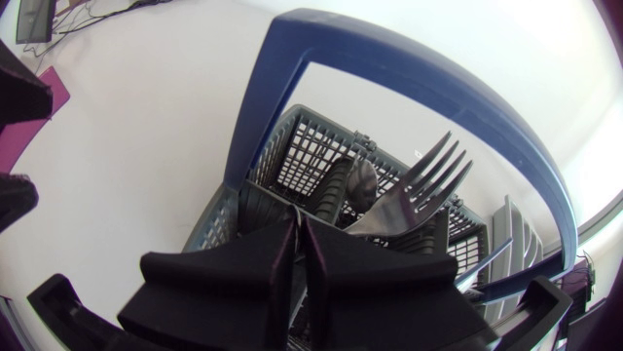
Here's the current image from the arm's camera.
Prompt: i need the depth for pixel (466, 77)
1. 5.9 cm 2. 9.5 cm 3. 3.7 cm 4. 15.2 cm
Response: 3

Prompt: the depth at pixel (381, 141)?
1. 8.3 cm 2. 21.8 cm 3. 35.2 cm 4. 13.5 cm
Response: 3

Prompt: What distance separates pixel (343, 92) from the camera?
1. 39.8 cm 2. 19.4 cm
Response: 1

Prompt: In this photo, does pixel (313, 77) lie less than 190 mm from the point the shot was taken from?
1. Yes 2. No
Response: 2

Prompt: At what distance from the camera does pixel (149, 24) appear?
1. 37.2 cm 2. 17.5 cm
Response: 1

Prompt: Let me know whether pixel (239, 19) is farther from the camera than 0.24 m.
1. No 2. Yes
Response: 2

